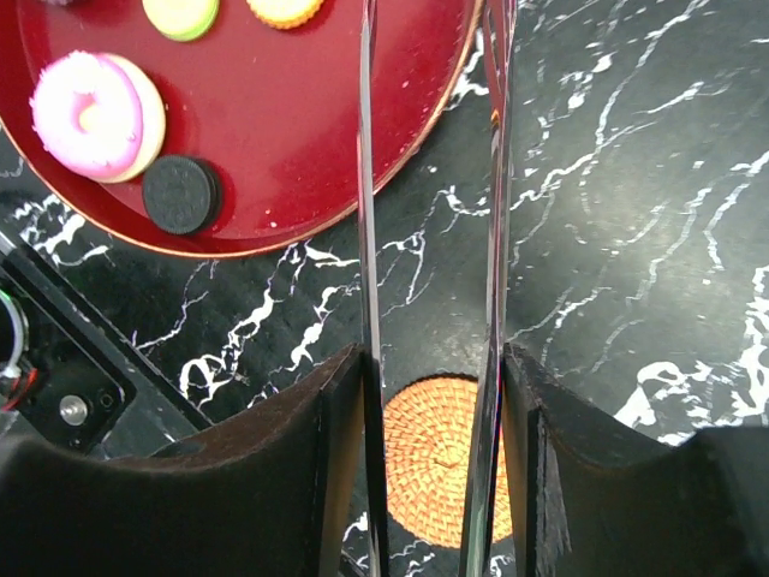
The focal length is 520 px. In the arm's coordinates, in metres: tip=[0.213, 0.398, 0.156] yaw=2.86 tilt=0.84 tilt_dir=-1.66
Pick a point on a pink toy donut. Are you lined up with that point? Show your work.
Pink toy donut: at (99, 107)
Spot straight below the gripper: (494, 312)
Error right in the image ≈ -0.207 m
Error up in the image ≈ 0.112 m
Image right, in the arm's axes = (cos(yaw), sin(yaw)) = (cos(2.86), sin(2.86)) = (-0.961, 0.278)
Image up, in the arm's axes = (-sin(yaw), cos(yaw)) = (-0.278, -0.961)
Move = error right · image right + error up · image up = -0.207 · (-0.961, 0.278) + 0.112 · (-0.278, -0.961) = (0.168, -0.165) m
New position = tip + move = (0.213, 0.398) + (0.168, -0.165) = (0.381, 0.233) m
Distance to move = √(0.168² + (-0.165)²) = 0.235 m
Lined up (within 0.02 m)? 0.235 ≥ 0.02, so no
